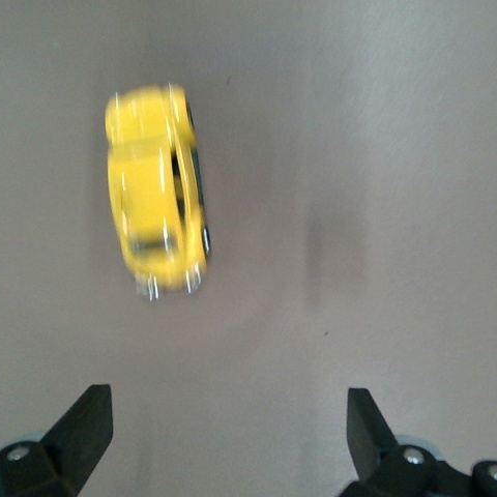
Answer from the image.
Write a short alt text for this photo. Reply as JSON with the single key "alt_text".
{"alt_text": "A yellow toy car on a plain grey surface, with two black gripper fingers at the bottom edge."}
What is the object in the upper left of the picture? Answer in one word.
Car
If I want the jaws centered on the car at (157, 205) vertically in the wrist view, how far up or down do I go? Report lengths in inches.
Up 3 inches.
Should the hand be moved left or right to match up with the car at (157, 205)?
Left.
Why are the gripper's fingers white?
They aren't white; they're black.
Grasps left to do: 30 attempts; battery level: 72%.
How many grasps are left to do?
There are 30 attempts left to do.
